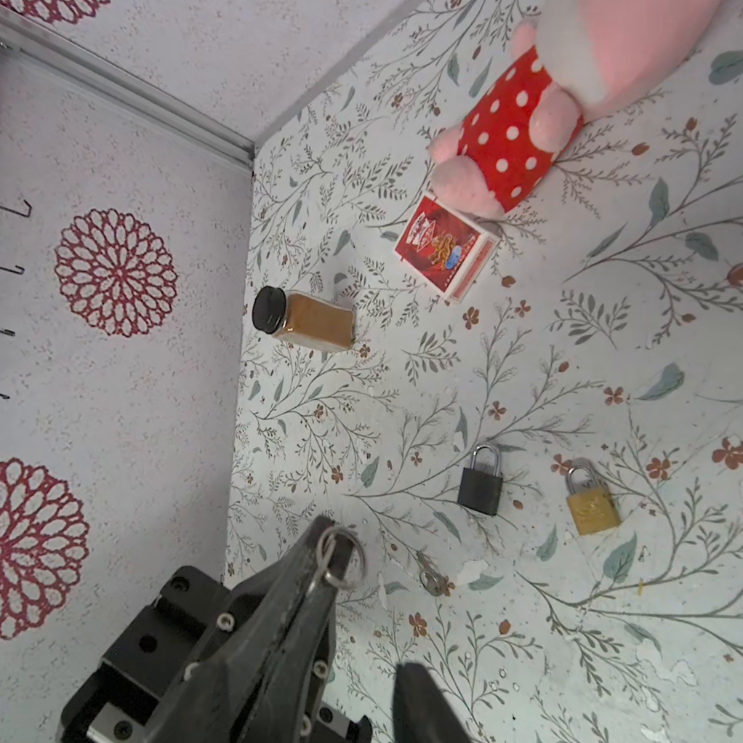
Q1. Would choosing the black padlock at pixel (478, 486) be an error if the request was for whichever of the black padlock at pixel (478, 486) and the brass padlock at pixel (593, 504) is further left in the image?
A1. no

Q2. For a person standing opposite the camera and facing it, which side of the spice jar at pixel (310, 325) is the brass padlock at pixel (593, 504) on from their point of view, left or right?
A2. left

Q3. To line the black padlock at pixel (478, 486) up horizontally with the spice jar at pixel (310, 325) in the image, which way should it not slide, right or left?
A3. right

